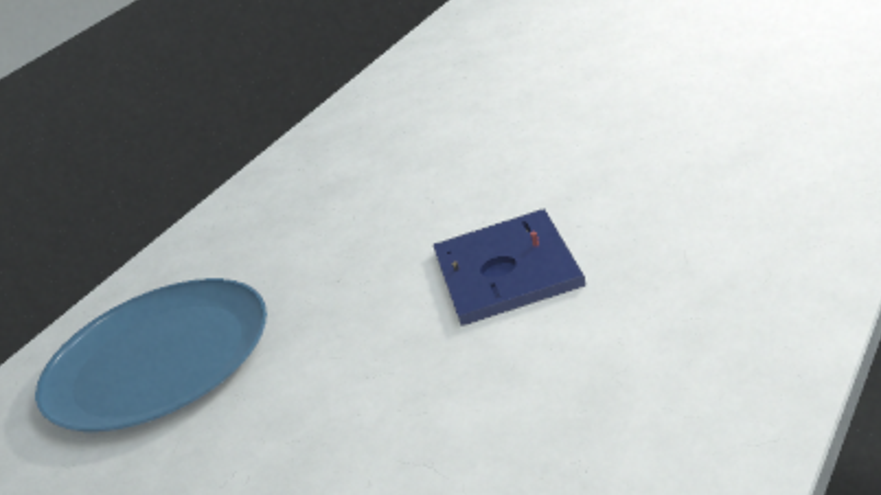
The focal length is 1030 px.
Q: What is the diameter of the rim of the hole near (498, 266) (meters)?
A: 0.03
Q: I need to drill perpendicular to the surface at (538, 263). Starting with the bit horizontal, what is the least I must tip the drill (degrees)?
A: 90
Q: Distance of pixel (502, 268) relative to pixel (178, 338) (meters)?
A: 0.33
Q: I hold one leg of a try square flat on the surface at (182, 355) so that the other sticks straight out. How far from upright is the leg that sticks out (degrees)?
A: 0
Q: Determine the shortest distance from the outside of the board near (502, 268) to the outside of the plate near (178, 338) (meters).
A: 0.17
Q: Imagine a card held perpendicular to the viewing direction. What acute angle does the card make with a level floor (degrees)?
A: 60
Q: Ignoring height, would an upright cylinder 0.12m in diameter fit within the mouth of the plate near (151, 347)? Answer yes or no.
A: yes
